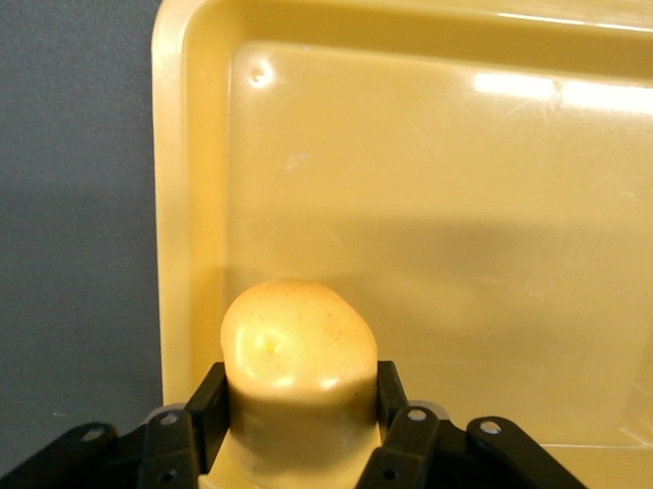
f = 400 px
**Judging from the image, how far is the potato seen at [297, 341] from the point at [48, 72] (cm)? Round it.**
Roughly 17 cm.

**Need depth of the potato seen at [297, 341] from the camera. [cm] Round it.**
Roughly 14 cm.

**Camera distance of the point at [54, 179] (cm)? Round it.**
Roughly 19 cm.

